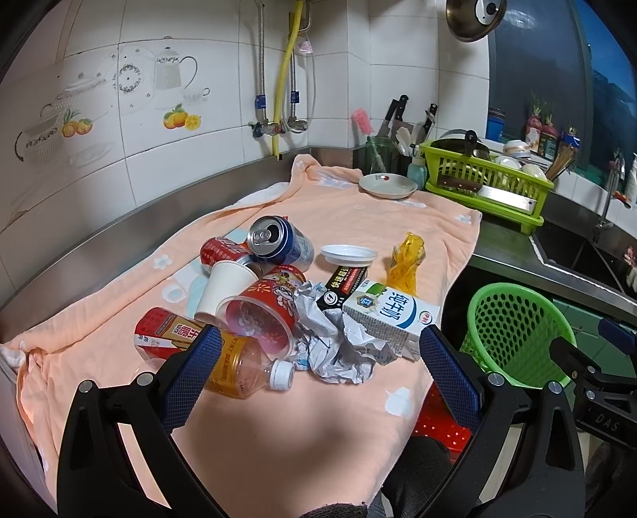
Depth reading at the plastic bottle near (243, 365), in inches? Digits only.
7.9

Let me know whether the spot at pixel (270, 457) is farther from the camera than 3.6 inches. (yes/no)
yes

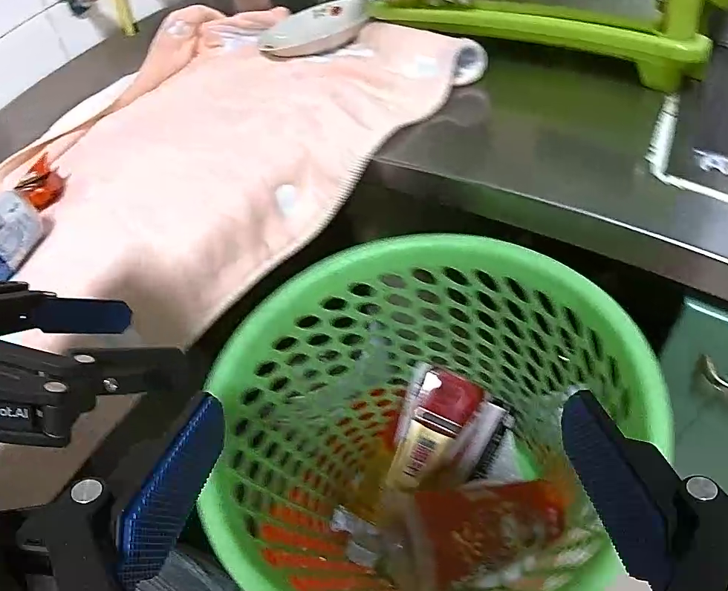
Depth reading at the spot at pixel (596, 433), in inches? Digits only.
3.6

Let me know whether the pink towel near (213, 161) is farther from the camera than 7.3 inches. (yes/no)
yes

